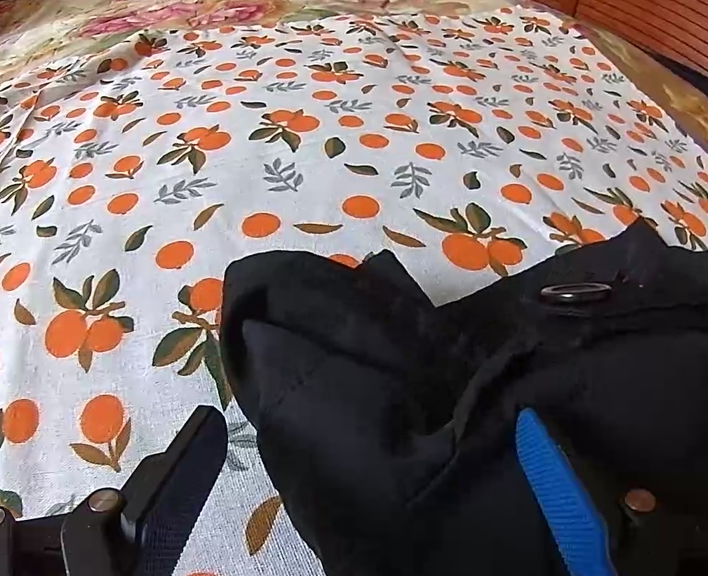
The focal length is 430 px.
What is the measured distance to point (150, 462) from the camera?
0.264 ft

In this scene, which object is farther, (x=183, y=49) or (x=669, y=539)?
(x=183, y=49)

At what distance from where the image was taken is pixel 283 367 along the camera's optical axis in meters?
0.132

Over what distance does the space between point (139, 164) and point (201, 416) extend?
0.682ft

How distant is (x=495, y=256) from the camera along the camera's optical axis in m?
0.209

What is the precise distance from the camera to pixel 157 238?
0.661ft

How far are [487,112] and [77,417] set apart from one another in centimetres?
34.4

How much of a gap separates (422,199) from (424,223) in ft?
0.069

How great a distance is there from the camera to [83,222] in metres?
0.207

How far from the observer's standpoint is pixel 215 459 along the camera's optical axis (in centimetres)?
10.1

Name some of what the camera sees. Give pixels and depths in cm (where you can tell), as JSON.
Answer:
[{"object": "dark round button", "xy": [575, 293]}, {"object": "orange-print bed sheet", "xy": [170, 195], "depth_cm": 22.5}, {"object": "large black garment", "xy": [474, 496], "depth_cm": 11.0}]

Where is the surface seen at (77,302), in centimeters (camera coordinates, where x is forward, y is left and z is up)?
(17.1, 12.7, -0.6)

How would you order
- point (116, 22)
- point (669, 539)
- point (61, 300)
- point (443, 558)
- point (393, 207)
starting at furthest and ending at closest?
point (116, 22), point (393, 207), point (61, 300), point (443, 558), point (669, 539)

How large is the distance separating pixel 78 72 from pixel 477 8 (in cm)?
55.5

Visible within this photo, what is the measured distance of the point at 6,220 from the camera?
204 millimetres

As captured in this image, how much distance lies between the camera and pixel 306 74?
0.351 m

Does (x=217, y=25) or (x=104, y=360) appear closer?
(x=104, y=360)

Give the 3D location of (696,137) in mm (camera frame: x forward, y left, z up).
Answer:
(354, -382, 174)
